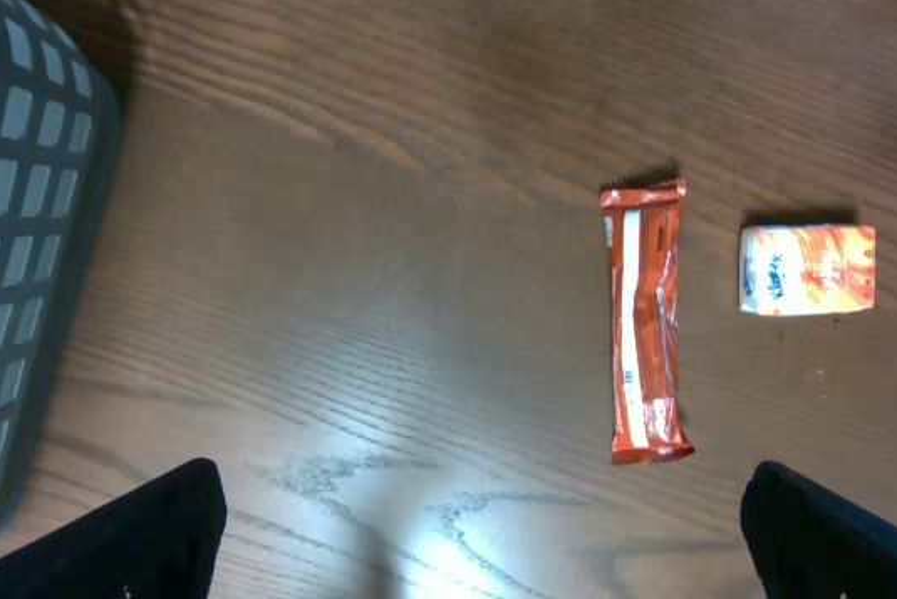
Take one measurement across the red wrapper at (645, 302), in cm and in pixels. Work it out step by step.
Actual size ≈ 17.8 cm
Endpoints: (642, 189), (651, 461)
Size in the image = √((651 − 642)² + (461 − 189)²) = 272 px
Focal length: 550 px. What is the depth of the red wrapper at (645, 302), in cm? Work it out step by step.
Depth = focal length × actual size / size in the image = 550 × 17.8 / 272 = 36.0 cm
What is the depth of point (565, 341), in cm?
36.0
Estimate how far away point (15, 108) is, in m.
0.241
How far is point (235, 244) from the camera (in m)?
0.349
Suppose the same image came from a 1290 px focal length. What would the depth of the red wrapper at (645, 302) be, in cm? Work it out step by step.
Depth = focal length × actual size / size in the image = 1290 × 17.8 / 272 = 84.4 cm
